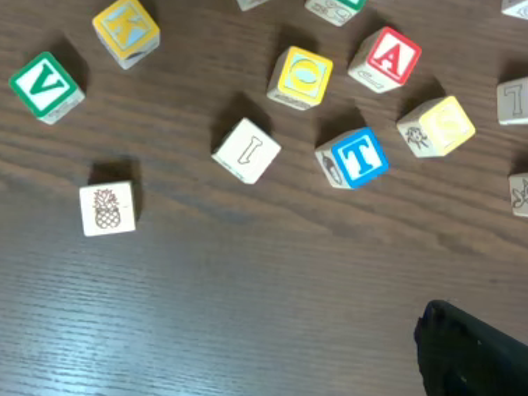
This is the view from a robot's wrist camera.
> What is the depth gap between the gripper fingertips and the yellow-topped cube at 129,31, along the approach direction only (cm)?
About 21.0 centimeters
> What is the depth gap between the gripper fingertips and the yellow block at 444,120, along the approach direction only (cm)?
About 20.7 centimeters
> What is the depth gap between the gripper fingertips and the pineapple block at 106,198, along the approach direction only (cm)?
About 16.4 centimeters
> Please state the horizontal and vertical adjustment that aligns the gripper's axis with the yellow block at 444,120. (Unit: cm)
Right 15.8 centimeters, then down 2.8 centimeters
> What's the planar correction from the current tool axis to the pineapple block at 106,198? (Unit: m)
Left 0.056 meters, then down 0.063 meters
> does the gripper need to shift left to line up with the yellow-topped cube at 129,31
Yes
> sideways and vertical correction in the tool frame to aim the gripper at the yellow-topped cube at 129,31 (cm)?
Left 4.3 centimeters, then up 2.7 centimeters
